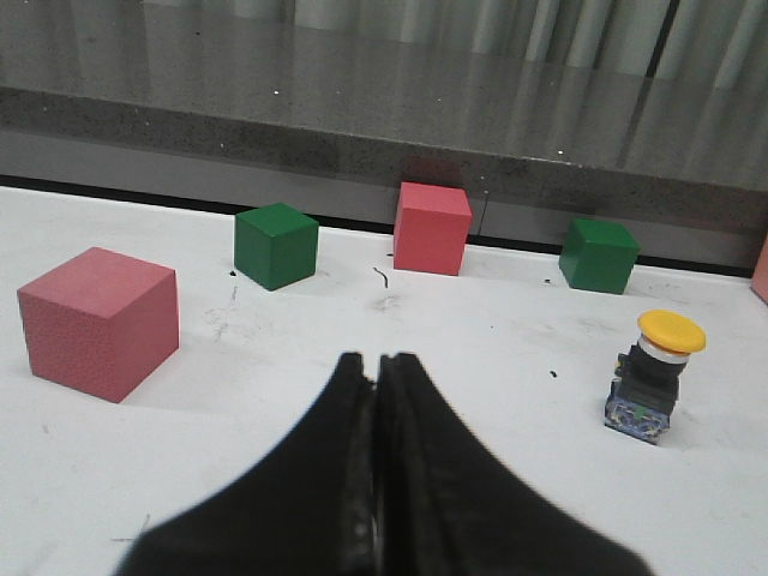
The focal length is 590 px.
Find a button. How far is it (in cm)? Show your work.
Location: (655, 373)
Opposite edges: (625, 433), (678, 314)
Size in pixels = √((678 − 625)² + (433 − 314)²) = 130 px
Physical size ≈ 8.1 cm
Distance from the camera = focal length × physical size ÷ size in pixels = 590 × 8.1 ÷ 130 = 36.8 cm
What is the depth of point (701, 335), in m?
0.347
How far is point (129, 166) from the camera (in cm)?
56.1
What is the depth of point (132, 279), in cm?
34.4
